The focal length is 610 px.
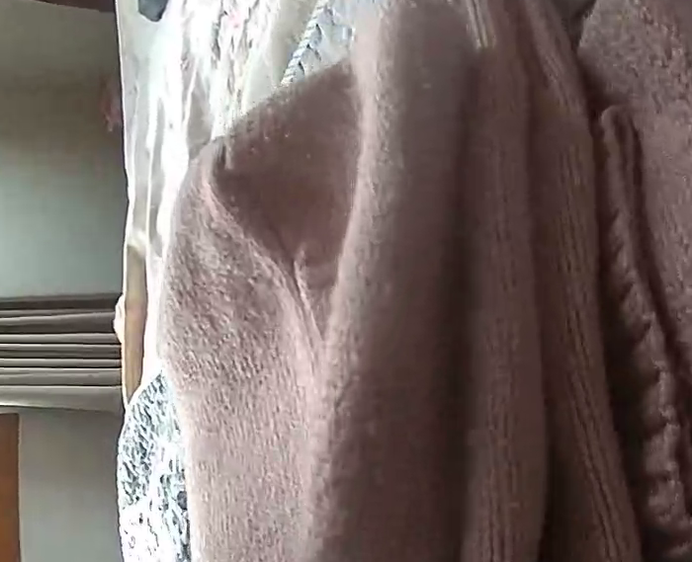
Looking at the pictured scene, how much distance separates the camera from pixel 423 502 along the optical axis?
0.093 m

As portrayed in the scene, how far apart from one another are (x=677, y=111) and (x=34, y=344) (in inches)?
66.43

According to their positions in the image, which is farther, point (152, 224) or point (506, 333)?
point (152, 224)

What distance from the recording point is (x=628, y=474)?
8.8cm

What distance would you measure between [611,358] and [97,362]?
1646mm

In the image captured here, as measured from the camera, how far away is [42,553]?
139.0cm

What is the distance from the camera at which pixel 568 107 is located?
11.5 centimetres

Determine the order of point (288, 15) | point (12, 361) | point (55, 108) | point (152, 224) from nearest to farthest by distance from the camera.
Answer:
point (288, 15)
point (152, 224)
point (12, 361)
point (55, 108)

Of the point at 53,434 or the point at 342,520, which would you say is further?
the point at 53,434

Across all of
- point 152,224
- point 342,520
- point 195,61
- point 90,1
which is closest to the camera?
point 342,520

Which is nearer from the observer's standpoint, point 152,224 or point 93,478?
point 152,224

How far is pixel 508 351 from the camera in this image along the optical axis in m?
0.098

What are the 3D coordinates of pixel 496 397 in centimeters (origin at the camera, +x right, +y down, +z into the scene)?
(2.5, 1.9, 9.6)

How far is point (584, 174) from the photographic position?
10.9 centimetres

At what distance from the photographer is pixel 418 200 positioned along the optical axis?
0.109 meters

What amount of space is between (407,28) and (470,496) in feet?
0.305

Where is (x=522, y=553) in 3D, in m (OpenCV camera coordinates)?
(0.028, 0.042, 0.085)

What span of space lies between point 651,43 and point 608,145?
2.5cm

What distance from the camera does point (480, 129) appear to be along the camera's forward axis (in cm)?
11.5

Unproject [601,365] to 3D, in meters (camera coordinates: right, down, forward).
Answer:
(0.044, 0.013, 0.097)

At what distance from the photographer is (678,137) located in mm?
98

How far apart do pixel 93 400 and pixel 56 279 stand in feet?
1.435
